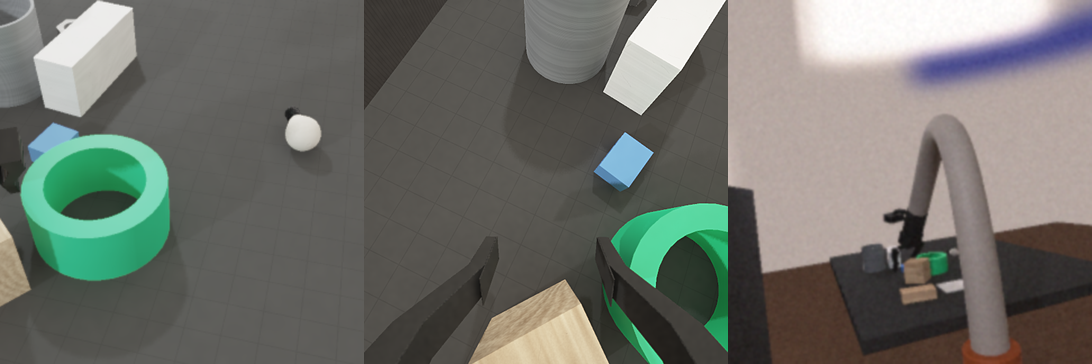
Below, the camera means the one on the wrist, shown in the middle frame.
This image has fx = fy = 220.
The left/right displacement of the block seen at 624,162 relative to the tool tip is 0.06 m to the right.
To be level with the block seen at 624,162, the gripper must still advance 0.05 m.
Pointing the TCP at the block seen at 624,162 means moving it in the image up.
